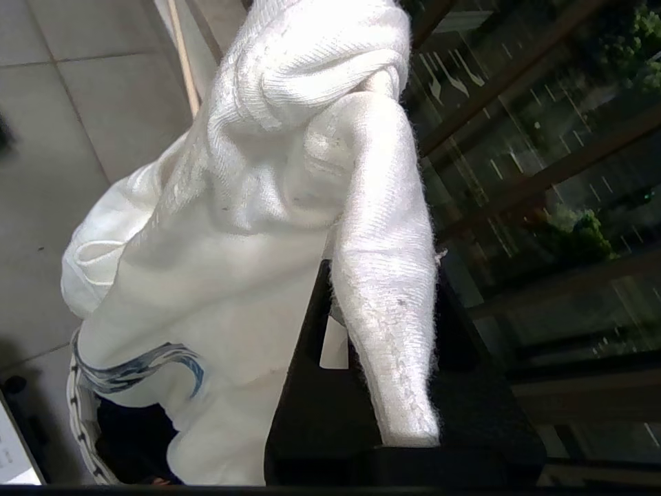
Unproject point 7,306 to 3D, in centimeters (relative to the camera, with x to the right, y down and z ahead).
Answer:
(-55.1, 9.9, 75.8)

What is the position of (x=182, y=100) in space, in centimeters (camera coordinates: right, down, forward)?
(-35.9, -35.9, 108.2)

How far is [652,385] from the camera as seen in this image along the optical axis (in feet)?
1.594

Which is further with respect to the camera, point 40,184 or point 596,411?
point 40,184

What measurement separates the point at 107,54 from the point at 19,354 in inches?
27.51

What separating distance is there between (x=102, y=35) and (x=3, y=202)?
0.479 meters

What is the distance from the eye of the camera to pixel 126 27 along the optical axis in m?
1.085

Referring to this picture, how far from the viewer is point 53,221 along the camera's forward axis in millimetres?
846

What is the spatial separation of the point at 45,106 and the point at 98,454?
763mm

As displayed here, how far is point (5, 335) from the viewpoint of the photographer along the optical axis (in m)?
0.739

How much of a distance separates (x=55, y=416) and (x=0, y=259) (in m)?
0.294

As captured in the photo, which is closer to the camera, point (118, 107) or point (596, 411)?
point (596, 411)

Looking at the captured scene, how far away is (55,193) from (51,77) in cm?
28.6

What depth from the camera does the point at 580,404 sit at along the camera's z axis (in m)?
0.575

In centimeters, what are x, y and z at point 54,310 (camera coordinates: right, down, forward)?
(-48.6, 11.0, 78.4)

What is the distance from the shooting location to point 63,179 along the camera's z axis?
0.885 metres

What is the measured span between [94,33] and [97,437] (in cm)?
94.4

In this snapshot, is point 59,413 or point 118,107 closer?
point 59,413

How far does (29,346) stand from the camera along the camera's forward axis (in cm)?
74.5

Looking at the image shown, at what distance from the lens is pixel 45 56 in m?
0.973

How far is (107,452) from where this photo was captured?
49.9cm
